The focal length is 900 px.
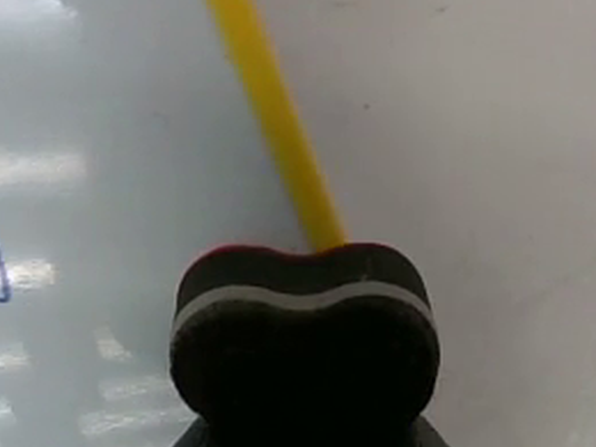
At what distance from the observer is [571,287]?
0.26 meters

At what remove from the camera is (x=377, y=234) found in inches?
10.71

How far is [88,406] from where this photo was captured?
274mm

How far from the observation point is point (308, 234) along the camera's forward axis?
0.905 ft

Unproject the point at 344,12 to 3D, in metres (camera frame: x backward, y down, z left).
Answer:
(-0.291, -0.065, -0.015)

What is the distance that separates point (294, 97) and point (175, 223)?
5.4 cm

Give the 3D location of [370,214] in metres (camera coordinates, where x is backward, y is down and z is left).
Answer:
(-0.274, -0.002, -0.022)

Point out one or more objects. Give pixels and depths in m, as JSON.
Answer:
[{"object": "eraser", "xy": [303, 342], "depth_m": 0.128}]

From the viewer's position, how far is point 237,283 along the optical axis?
0.432ft

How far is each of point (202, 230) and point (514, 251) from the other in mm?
95

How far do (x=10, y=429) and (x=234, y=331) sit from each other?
0.577ft

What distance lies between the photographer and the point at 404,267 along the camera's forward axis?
0.14 m

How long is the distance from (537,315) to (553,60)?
0.08 m

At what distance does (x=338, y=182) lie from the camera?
279 mm

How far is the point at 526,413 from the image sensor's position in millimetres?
253
